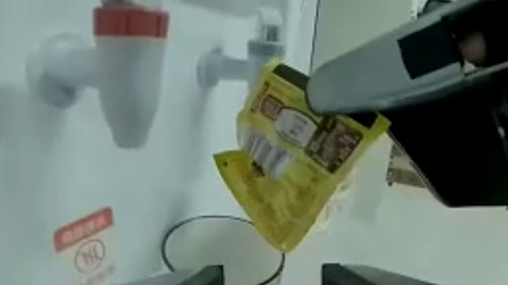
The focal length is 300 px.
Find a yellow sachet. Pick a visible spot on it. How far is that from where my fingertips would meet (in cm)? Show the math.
Where the fingertips would meet: at (294, 261), depth ~ 11.0 cm
Yellow sachet: at (289, 155), depth ~ 14.7 cm
Ahead = object depth - fingertip depth = 14.7 - 11.0 = 3.7 cm
Right of the fingertips ~ 0.0 cm
Down from the fingertips ~ -3.8 cm
Total distance = sqrt(ahead**2 + right**2 + down**2) = sqrt(3.7**2 + 0.0**2 + (-3.8)**2) = 5.3 cm
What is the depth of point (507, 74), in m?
0.103
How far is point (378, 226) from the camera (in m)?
1.434
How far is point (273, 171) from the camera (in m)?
0.151
